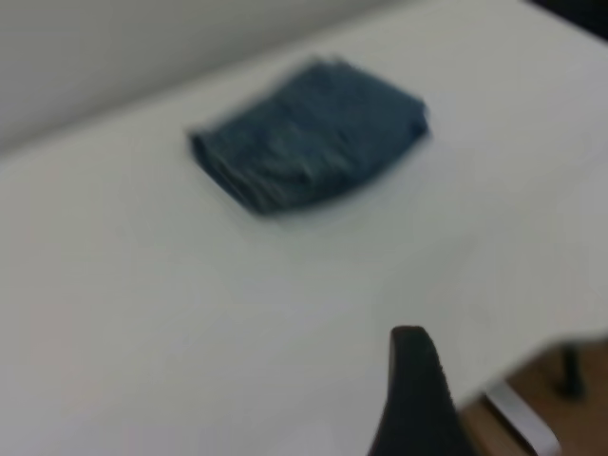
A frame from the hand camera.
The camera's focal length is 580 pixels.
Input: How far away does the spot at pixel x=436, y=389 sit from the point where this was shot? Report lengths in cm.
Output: 10.0 cm
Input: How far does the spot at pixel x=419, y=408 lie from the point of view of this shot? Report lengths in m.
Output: 0.092 m
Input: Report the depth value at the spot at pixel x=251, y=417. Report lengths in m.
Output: 0.459 m
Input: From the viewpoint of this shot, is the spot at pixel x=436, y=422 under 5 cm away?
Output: No
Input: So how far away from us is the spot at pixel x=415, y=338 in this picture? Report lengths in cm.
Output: 12.3 cm
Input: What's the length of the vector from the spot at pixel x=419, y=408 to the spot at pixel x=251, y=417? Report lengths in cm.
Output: 38.9 cm
